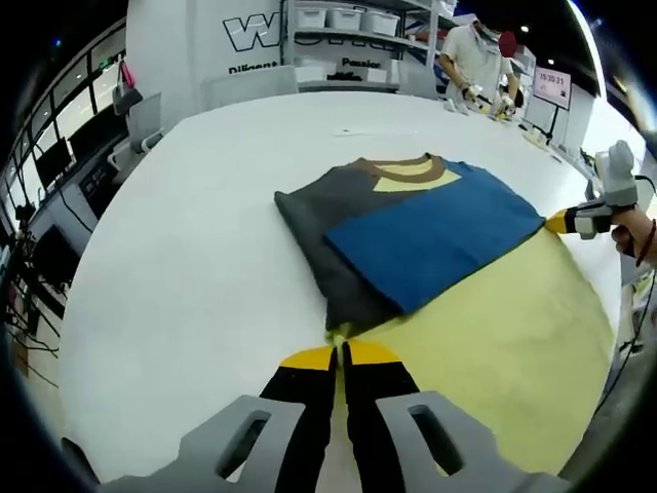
**Does the camera see pixel (222, 113) from a shorter distance than pixel (411, 307)?**
no

**What's the depth to pixel (446, 107) in cm?**
74.9

**What's the range from the camera to pixel (331, 230) in cm?**
17.7

**what is the distance from camera to pixel (480, 176) minus the distance to pixel (277, 243)
Report lengths in cm.**
9.9

**What is the distance between the camera and pixel (181, 228) in cm?**
18.9

**Tell me the distance between pixel (277, 243) and pixel (411, 307). Report lengths in cm.**
11.5

**Please give distance of pixel (446, 107) from pixel (480, 176). Report lengths in cm.**
75.9

**How far is it from pixel (181, 228) over to pixel (331, 230) in cm?**
16.0

